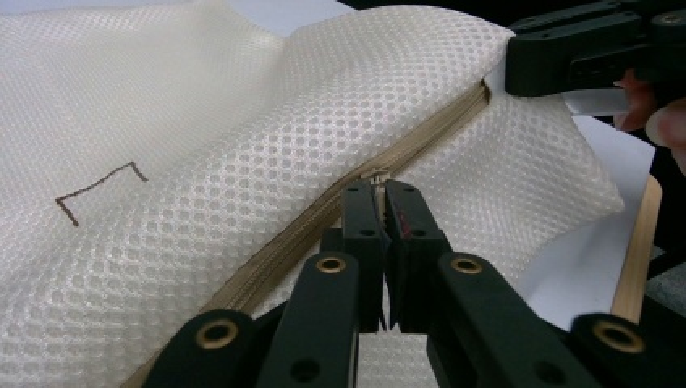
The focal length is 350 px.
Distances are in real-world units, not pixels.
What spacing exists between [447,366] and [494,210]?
0.302 ft

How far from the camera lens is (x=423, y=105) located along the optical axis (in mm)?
119

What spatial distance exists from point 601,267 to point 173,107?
26.8cm

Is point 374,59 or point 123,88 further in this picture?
point 123,88

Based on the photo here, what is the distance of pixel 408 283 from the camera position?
0.251 ft

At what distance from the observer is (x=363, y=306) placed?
3.03 inches

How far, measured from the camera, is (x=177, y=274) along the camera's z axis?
3.59 inches

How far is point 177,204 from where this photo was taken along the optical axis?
0.096 metres

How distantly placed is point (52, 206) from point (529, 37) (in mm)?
211

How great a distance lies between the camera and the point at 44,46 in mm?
236

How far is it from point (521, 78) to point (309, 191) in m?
0.101

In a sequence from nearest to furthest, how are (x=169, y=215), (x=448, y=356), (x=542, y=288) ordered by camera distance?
(x=448, y=356) → (x=169, y=215) → (x=542, y=288)

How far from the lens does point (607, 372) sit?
0.050m

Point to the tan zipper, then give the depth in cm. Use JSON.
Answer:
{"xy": [324, 219], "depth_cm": 10.9}

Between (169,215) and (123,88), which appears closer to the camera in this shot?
(169,215)

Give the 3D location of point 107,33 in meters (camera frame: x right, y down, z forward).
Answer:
(-0.177, -0.122, 0.263)

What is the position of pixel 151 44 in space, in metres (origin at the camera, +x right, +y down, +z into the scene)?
(-0.144, -0.113, 0.263)

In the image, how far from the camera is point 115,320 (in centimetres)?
8.8
